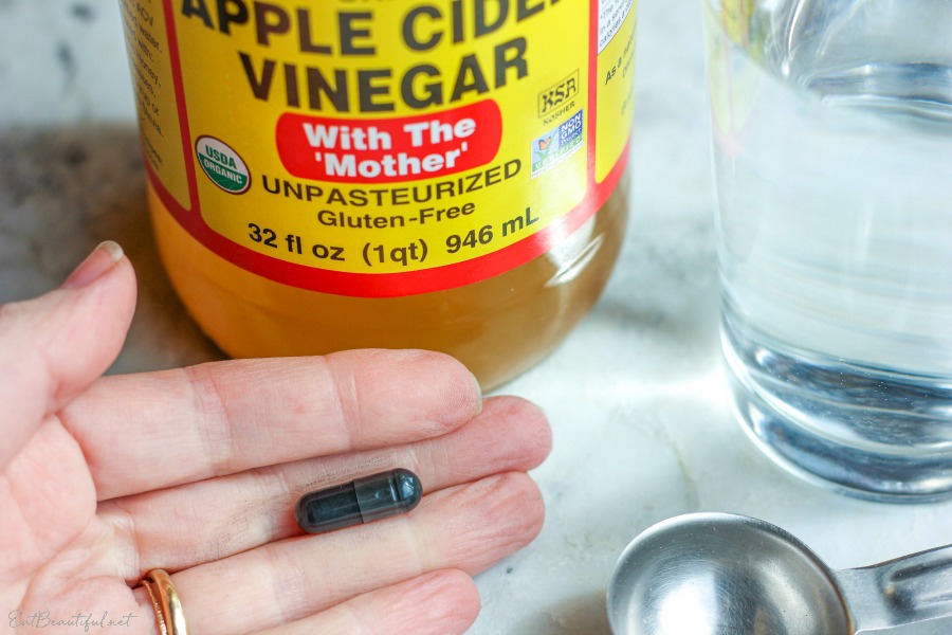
Q1. I'm about to grab the black capsule. How wide is it? Roughly is fine.
A1. about 7 millimetres

Q2. How long would the black capsule be if I held it up to a ruler? Roughly is fine.
A2. about 22 millimetres

Q3. How far from the camera would you say the black capsule is? Roughly is fine.
A3. about 327 millimetres

